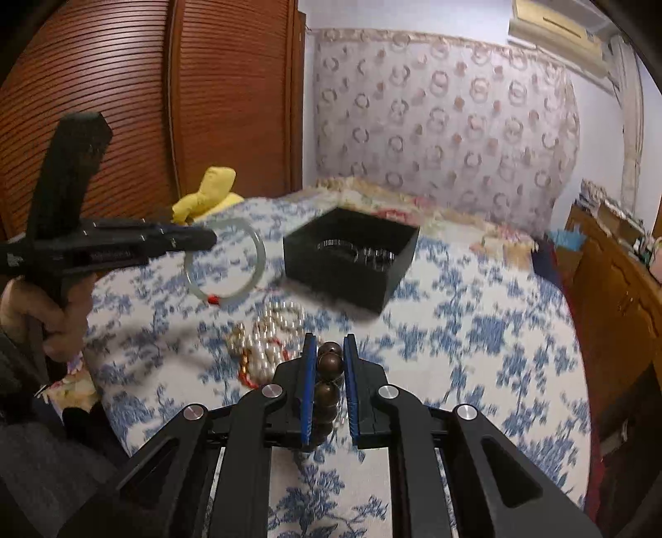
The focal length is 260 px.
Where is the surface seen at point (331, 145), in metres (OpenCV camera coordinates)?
(0.013, -1.225, 2.123)

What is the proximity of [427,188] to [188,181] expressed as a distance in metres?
1.804

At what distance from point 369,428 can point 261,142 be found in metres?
1.318

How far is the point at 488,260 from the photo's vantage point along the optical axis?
36.8cm

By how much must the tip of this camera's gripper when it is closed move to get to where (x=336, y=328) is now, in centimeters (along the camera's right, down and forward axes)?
(0.5, 1.3, 12.4)

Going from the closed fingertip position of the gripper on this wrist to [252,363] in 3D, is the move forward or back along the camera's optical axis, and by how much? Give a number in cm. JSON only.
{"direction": "forward", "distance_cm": 7.3}

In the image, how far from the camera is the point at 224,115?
845mm

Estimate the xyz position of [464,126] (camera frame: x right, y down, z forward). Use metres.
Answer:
(1.038, -1.181, 1.512)

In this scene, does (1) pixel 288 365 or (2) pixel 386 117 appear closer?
(1) pixel 288 365

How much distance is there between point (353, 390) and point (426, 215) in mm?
1315

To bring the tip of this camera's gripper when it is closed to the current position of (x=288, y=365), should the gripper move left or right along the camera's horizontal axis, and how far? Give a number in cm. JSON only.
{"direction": "left", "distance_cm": 1.8}

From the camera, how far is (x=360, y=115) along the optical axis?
72.84 inches

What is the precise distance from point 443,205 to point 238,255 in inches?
79.55

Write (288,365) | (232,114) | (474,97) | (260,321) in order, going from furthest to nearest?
(474,97), (232,114), (260,321), (288,365)

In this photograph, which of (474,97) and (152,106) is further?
(474,97)

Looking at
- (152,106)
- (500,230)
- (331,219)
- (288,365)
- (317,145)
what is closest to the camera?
(288,365)

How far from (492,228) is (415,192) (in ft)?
3.222

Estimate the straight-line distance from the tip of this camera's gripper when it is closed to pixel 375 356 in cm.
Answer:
11.0

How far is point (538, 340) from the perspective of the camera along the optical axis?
228mm

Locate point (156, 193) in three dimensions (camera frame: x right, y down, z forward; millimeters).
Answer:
(-648, -321, 752)

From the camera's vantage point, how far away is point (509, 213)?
1660 mm

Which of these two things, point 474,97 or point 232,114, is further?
point 474,97

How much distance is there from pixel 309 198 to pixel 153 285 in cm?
105.7

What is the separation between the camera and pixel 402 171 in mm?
1967

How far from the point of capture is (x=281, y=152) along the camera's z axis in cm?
127.9

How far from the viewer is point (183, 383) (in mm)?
188

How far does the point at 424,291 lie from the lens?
302 millimetres
